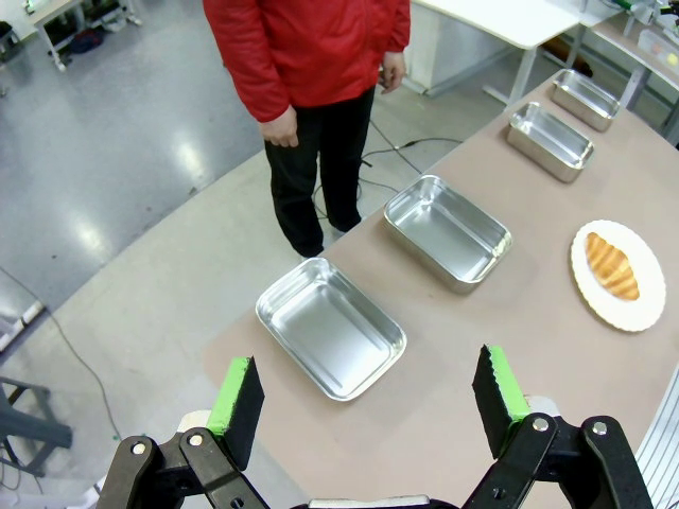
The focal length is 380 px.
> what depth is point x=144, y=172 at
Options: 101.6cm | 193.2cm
193.2cm
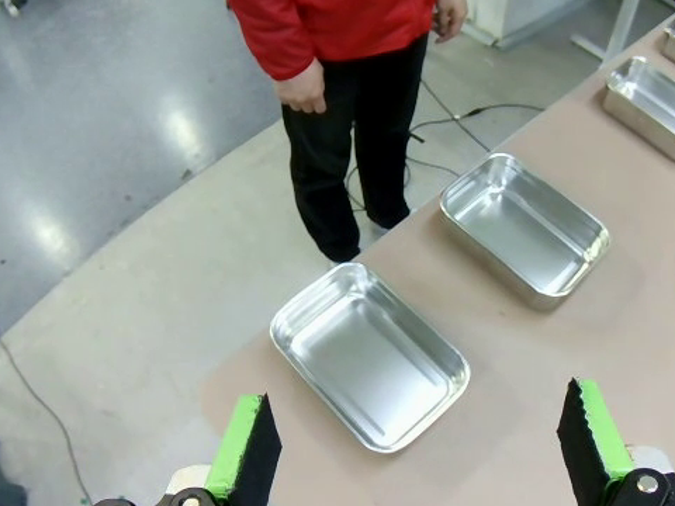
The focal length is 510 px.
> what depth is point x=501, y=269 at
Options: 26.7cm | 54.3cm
54.3cm
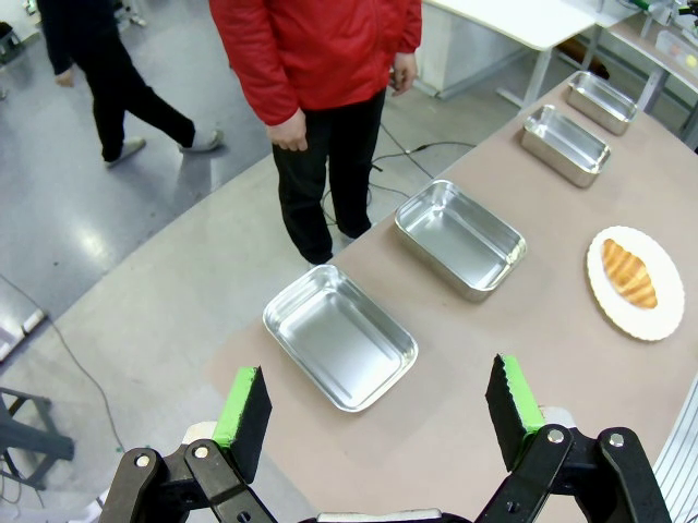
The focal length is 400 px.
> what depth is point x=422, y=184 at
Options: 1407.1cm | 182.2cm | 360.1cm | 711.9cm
182.2cm
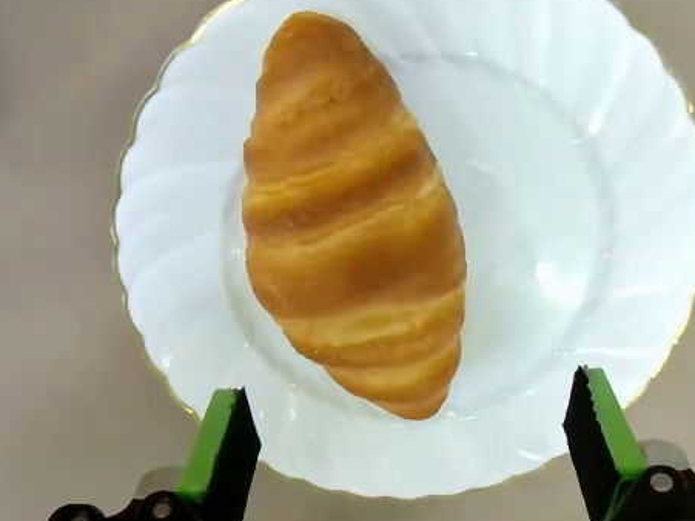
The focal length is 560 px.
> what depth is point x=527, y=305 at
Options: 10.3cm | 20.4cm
20.4cm
